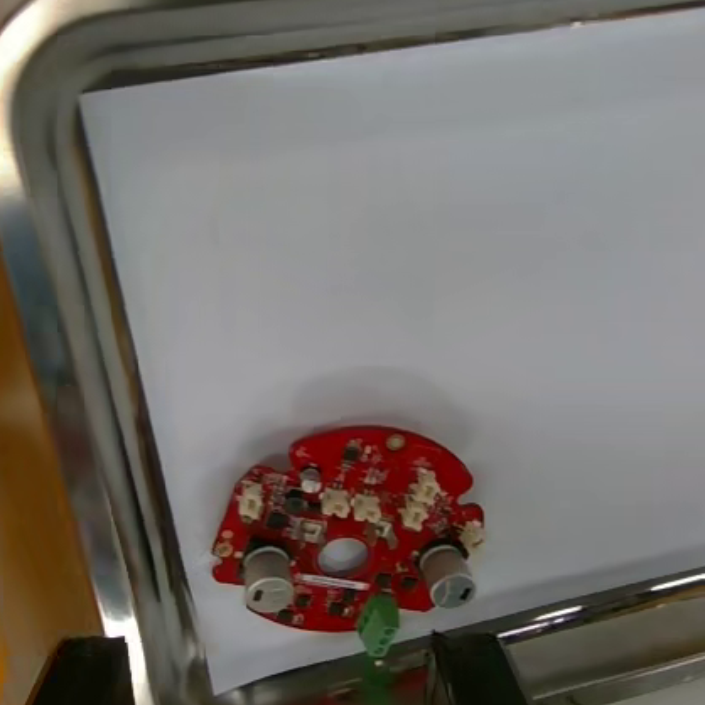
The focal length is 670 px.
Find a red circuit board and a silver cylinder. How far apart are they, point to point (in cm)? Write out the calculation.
Red circuit board: at (397, 496), depth ≈ 22.2 cm
Silver cylinder: at (447, 579), depth ≈ 22.2 cm
Difference across the image ≈ 3.3 cm
Depth difference = 22.2 - 22.2 = 0.0 cm
Distance = sqrt(difference across the image^2 + depth difference^2) = sqrt(3.3^2 + 0.0^2) = 3.3 cm
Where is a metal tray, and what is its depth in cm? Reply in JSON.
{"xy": [29, 140], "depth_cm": 16.5}
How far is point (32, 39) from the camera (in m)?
0.156
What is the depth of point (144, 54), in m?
0.177
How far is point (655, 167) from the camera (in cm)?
22.0
